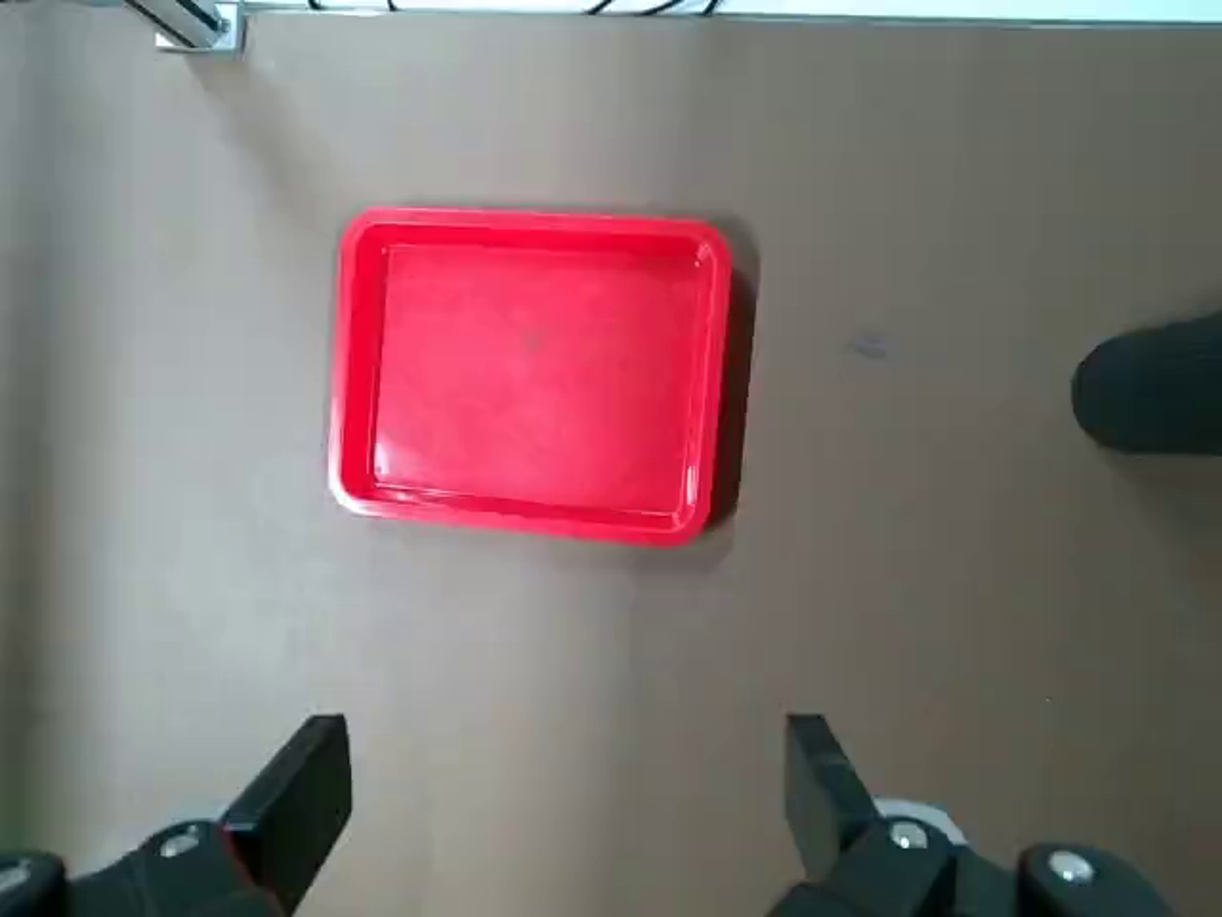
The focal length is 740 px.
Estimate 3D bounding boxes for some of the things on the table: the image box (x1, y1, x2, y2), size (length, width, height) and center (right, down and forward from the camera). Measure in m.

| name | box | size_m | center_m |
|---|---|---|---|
| red plastic tray | [328, 208, 731, 544] | [0.328, 0.261, 0.031] | [-0.073, -0.072, 0.632] |

